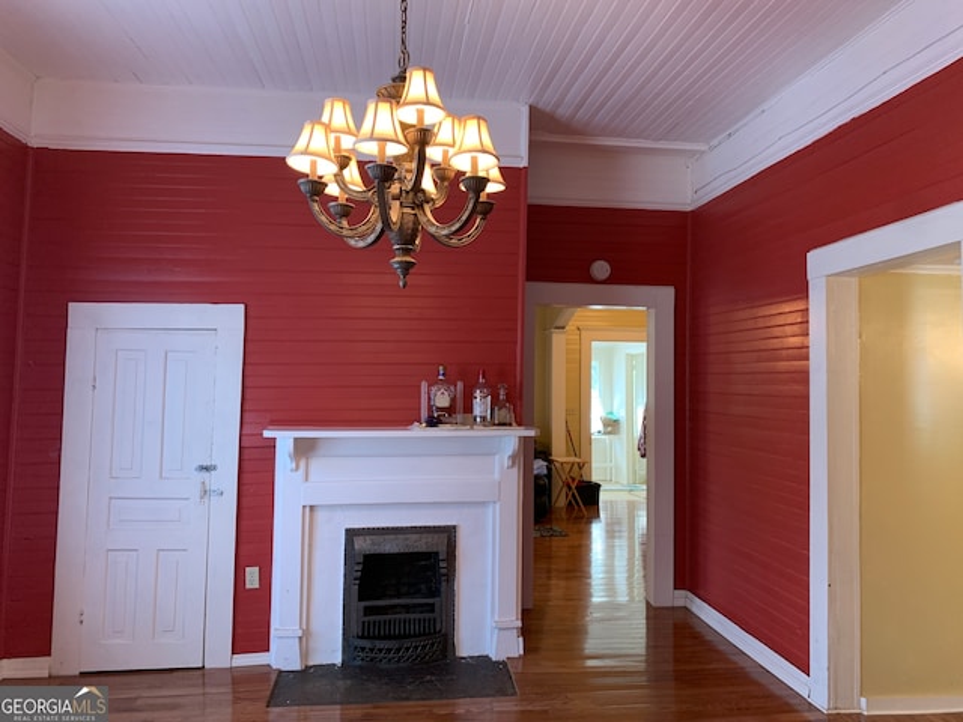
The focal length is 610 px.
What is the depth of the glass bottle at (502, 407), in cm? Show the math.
Edges: (503, 383), (503, 425)
Actual size ≈ 23.9 cm
Apparent size = 425 - 383 = 42 px
Depth = focal length * actual size / apparent size = 610 * 23.9 / 42 = 347.1 cm
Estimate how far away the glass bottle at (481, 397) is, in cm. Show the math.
Edges: (482, 369), (482, 425)
Actual size ≈ 30.9 cm
Apparent size = 425 - 369 = 56 px
Depth = focal length * actual size / apparent size = 610 * 30.9 / 56 = 336.6 cm
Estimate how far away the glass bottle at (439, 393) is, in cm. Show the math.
Edges: (443, 364), (440, 422)
Actual size ≈ 32.3 cm
Apparent size = sqrt((443 - 440)^2 + (422 - 364)^2) = 58 px
Depth = focal length * actual size / apparent size = 610 * 32.3 / 58 = 339.7 cm
